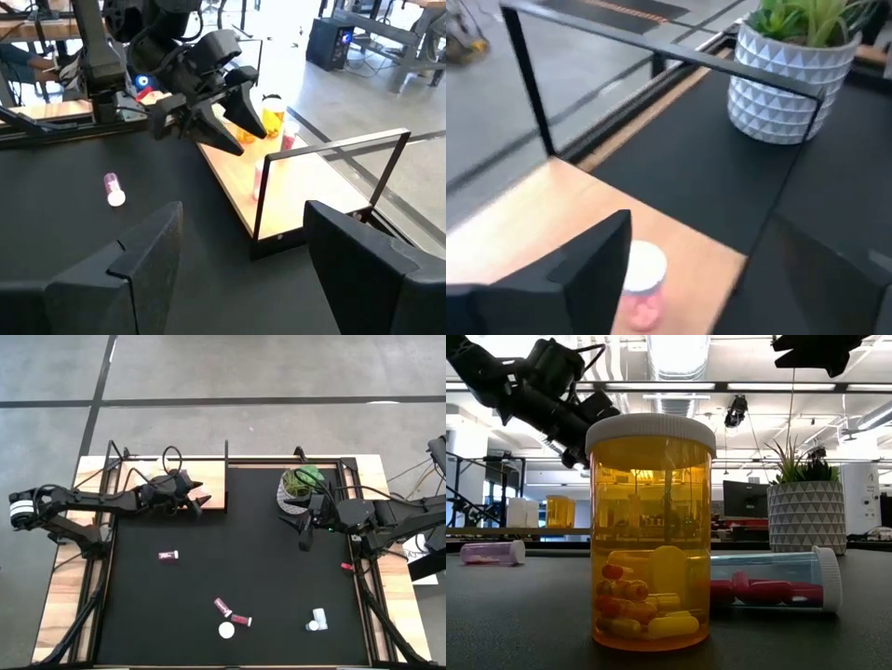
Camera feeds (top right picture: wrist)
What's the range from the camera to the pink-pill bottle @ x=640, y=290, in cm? 14.5
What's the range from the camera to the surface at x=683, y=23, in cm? 289.9
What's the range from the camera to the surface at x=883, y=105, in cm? 44.8
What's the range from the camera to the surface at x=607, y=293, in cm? 8.1
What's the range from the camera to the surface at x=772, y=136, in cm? 36.7
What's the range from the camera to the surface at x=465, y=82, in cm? 205.1
